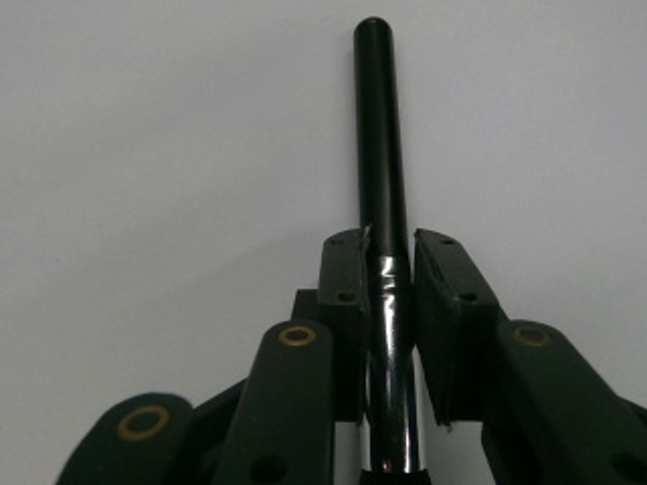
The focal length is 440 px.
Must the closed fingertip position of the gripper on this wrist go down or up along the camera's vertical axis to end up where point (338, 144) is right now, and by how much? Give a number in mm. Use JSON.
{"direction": "up", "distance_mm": 35}

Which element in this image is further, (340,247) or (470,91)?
(470,91)

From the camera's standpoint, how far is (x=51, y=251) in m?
0.119

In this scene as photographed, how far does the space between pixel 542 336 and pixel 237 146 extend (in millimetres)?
93

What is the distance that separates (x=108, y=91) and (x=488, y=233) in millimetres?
118

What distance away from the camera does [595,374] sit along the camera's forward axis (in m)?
0.057

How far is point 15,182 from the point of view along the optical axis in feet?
0.411

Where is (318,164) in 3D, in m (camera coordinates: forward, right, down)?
(0.123, -0.001, -0.022)

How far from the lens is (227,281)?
0.373ft

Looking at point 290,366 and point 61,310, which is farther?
point 61,310

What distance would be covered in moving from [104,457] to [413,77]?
0.394ft

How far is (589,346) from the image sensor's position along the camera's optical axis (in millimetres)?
104

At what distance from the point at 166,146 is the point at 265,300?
0.176 feet

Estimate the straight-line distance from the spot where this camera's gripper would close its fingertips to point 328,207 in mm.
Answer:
22

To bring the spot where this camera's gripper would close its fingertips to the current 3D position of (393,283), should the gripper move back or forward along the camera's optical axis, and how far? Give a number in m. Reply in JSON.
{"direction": "back", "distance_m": 0.025}

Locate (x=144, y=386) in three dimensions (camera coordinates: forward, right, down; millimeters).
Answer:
(107, -43, 35)

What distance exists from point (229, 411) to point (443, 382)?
35 mm

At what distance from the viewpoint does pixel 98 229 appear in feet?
0.393

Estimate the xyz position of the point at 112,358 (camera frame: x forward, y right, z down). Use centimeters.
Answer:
(10.9, -5.2, 2.8)

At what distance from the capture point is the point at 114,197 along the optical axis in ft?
0.402

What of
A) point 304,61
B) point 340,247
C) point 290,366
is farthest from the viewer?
point 304,61

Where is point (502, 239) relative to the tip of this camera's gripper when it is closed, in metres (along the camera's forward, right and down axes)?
(0.000, 0.032, -0.008)

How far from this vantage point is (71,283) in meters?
0.116

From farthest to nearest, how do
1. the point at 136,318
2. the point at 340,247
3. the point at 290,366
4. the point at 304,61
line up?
the point at 304,61
the point at 136,318
the point at 340,247
the point at 290,366

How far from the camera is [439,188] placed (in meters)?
0.119

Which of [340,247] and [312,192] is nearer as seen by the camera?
[340,247]

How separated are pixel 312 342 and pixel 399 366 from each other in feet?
0.081
